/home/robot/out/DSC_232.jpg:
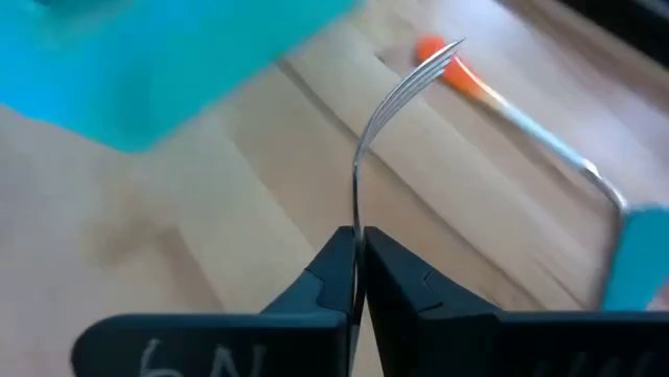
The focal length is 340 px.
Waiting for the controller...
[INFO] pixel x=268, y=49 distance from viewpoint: 7.3 inches.
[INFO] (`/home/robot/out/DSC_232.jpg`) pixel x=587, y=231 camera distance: 5.4 inches.
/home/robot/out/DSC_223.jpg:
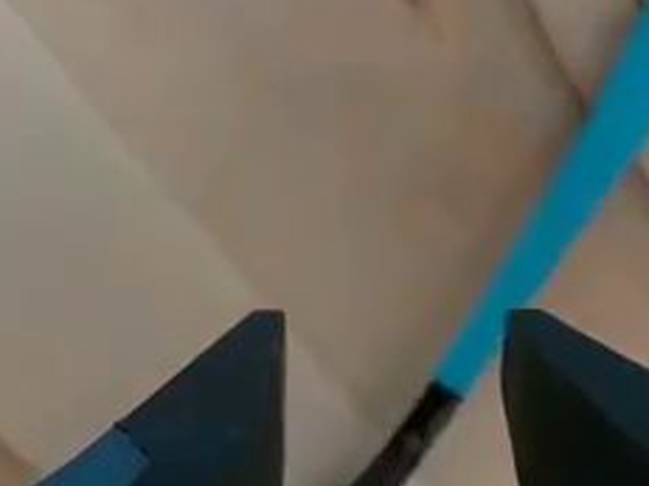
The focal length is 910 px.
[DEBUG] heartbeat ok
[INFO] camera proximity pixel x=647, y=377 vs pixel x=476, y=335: Pixel x=647, y=377.
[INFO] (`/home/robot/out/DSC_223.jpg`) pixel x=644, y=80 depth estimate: 5.1 inches.
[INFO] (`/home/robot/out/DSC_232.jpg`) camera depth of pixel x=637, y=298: 4.8 inches.
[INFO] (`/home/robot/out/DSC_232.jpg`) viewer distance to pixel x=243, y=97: 7.1 inches.
